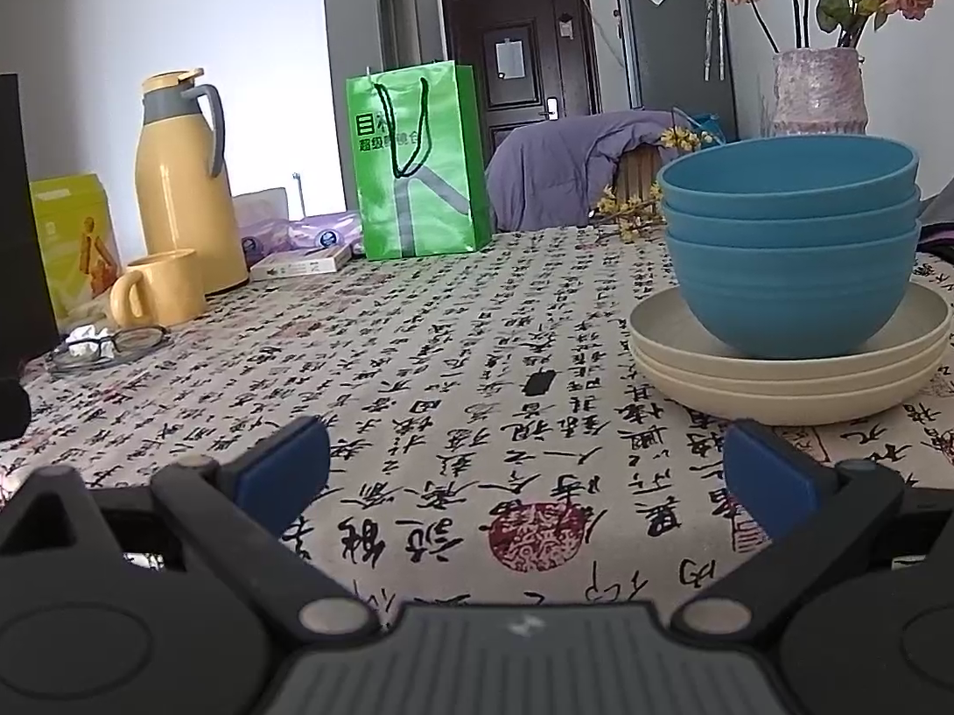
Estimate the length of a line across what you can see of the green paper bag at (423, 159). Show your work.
True size ≈ 19.0 cm
Opposite edges: (355, 168), (482, 153)
Apparent size = √((482 - 355)² + (168 - 153)²) = 128 px
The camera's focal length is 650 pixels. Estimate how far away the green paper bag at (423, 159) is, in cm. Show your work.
Depth = focal length · true size / apparent size = 650 · 19.0 / 128 = 96.5 cm
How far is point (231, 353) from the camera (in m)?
0.555
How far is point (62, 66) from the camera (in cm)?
323.2
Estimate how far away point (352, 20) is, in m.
3.346
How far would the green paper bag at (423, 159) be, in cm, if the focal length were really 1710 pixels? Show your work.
Depth = focal length · true size / apparent size = 1710 · 19.0 / 128 = 253.8 cm
